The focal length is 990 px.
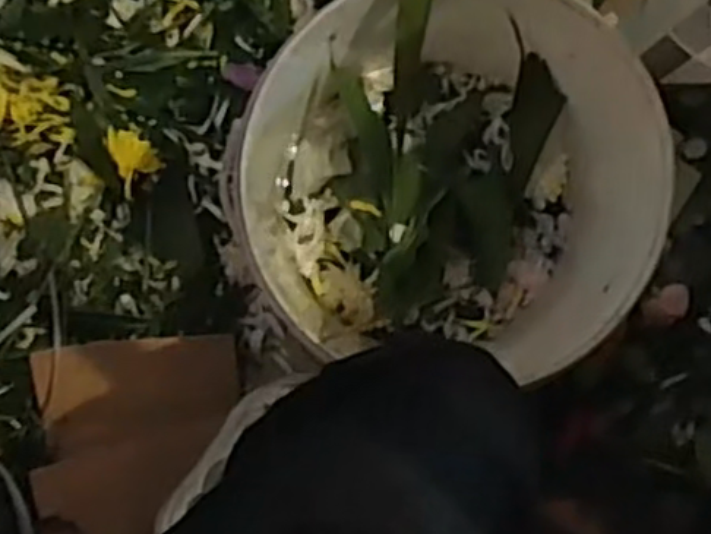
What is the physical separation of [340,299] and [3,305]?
35.1 centimetres

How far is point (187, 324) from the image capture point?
3.249ft

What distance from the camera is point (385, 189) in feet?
2.859

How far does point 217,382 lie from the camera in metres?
0.990

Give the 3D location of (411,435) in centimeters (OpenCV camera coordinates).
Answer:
(2.9, 8.8, 52.0)

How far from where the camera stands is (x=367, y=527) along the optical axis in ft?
1.626

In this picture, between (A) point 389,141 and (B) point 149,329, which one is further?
(B) point 149,329

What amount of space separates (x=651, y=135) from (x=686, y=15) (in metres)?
0.094

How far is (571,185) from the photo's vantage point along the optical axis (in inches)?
35.49

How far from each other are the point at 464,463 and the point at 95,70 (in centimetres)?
61.5

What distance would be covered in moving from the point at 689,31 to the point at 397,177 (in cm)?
26.6

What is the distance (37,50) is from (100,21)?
7.3 centimetres

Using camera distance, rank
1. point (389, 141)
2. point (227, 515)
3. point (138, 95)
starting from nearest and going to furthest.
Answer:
point (227, 515)
point (389, 141)
point (138, 95)

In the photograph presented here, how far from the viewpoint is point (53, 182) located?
3.185 feet

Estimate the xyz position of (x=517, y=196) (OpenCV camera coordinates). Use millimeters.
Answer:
(144, -63, 884)

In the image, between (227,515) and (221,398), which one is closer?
(227,515)

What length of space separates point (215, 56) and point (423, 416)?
0.550 metres

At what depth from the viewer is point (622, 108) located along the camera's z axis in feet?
2.367

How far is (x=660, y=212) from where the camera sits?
697 mm

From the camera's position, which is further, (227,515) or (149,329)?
(149,329)

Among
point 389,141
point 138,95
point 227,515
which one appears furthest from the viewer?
point 138,95

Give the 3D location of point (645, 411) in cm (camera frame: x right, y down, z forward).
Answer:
(26.6, 13.3, 91.8)

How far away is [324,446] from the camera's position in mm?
535
